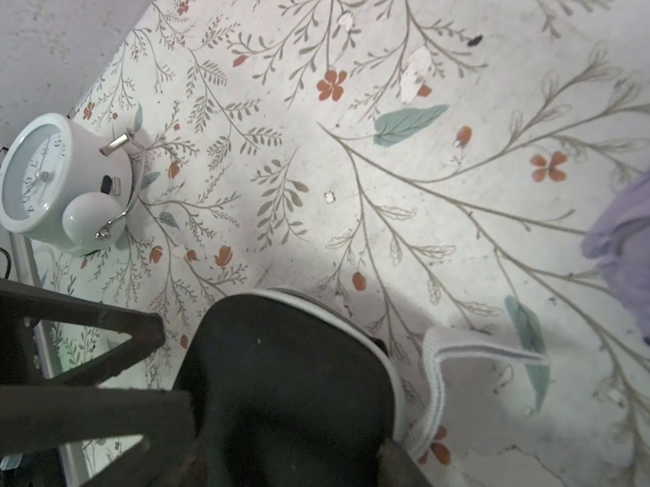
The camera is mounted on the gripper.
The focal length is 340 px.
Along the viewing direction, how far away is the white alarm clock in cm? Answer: 21 centimeters.
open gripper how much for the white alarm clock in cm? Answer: 10 centimeters.
